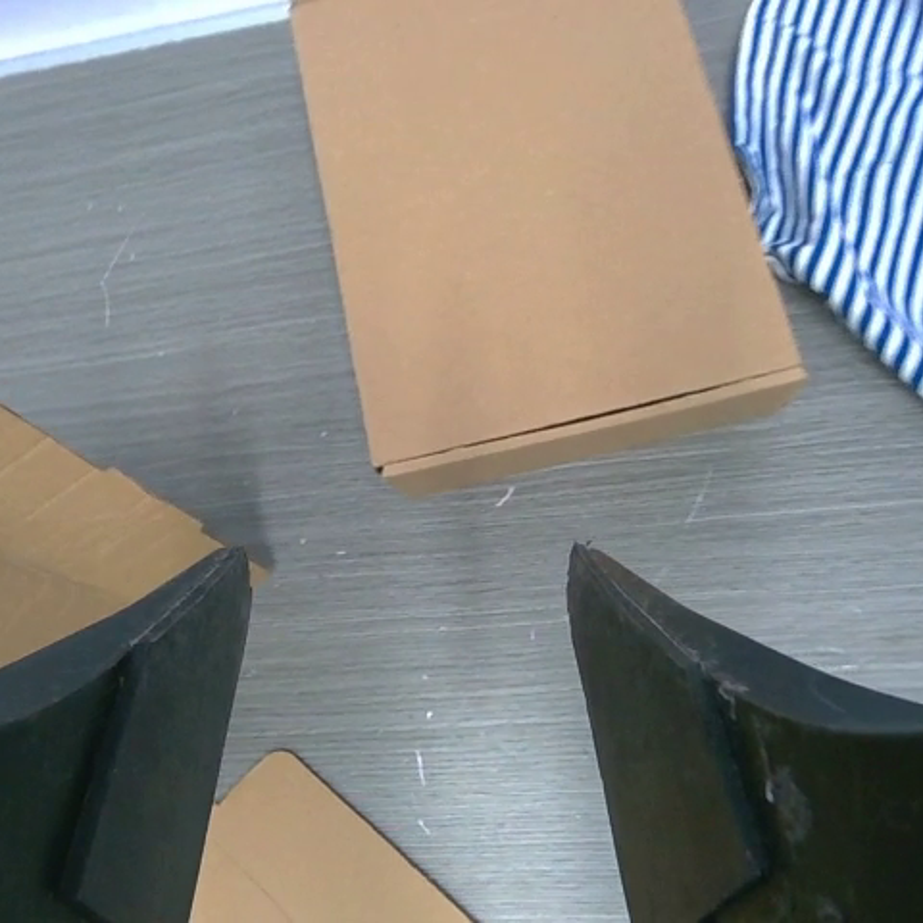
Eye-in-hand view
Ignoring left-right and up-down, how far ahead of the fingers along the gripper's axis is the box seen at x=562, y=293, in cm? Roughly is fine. Around 19 centimeters forward.
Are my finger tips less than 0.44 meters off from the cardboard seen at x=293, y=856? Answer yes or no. yes
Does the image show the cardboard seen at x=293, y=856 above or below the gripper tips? In the image, the cardboard seen at x=293, y=856 is below the gripper tips.
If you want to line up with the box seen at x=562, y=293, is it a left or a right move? Right!
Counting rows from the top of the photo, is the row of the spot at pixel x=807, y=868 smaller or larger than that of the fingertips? The row number is larger for the spot at pixel x=807, y=868.
